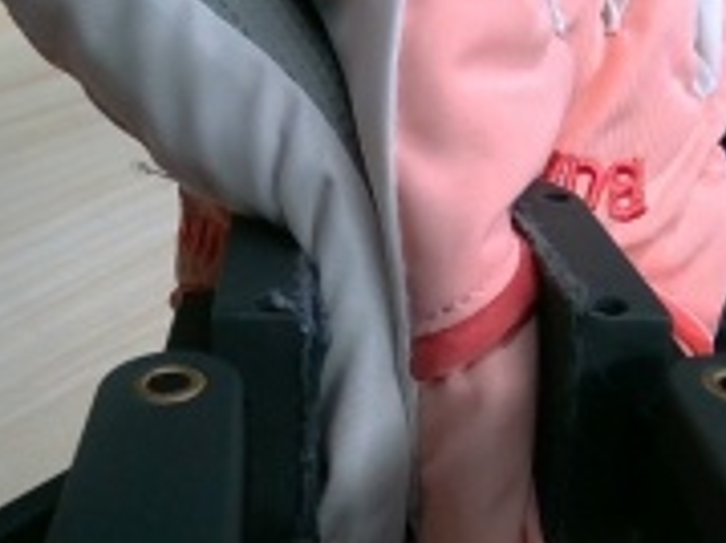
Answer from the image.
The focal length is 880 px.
**Question:** Depth to the glove at (480, 10), please. Use a full sentence.
**Answer:** Along the camera's viewing axis, the glove at (480, 10) is 0.080 m out.

**Question:** What depth does the camera see the point at (545, 26) at? Use a full sentence.
**Answer:** The distance between the camera and the point at (545, 26) comes out to 0.086 m.

**Question:** Camera distance of the point at (269, 391)? Use a full sentence.
**Answer:** From the look of it, the point at (269, 391) is 0.079 m from the camera.

**Question:** Distance of the point at (582, 212) from camera < 0.039 m?
**Answer:** No.

